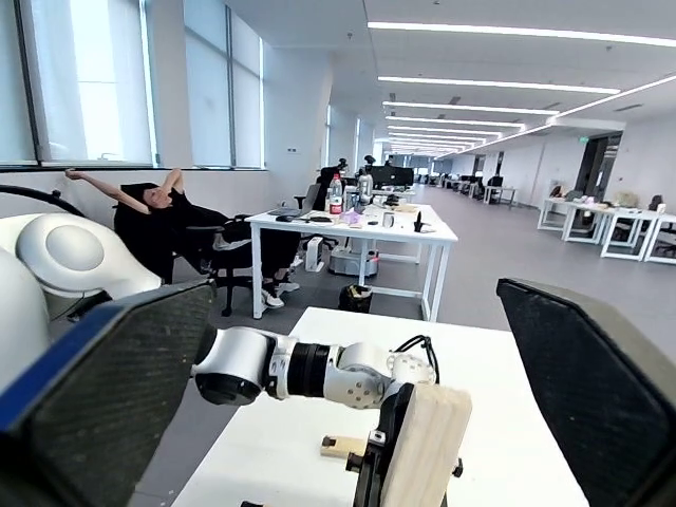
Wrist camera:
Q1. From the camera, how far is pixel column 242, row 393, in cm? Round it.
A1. Roughly 33 centimeters

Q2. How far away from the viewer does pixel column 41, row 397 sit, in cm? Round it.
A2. Roughly 5 centimeters

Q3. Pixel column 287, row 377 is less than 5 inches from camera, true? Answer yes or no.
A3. No

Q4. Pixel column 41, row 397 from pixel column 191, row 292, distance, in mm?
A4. Roughly 40 millimeters

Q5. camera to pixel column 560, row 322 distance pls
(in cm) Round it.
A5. Roughly 7 centimeters

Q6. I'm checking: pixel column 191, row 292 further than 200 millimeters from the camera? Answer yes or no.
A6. No

